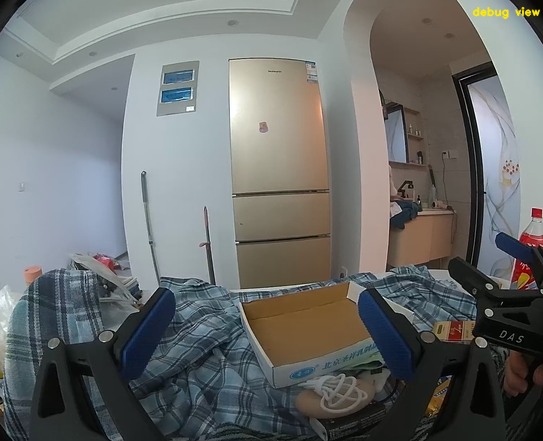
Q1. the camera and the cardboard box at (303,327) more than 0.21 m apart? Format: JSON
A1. {"result": true}

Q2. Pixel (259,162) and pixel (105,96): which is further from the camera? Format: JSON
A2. {"result": "pixel (105,96)"}

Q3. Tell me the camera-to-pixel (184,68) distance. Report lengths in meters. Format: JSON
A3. {"result_m": 1.42}

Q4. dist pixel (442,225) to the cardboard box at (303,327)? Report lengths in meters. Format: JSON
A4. {"result_m": 1.72}

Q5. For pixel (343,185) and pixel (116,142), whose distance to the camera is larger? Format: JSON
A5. {"result": "pixel (116,142)"}

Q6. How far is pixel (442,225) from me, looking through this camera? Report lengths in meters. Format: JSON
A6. {"result_m": 1.41}

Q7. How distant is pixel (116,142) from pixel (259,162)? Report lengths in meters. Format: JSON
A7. {"result_m": 3.29}

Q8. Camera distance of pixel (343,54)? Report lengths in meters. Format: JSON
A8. {"result_m": 1.19}

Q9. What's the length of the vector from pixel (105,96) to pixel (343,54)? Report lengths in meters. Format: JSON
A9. {"result_m": 2.85}

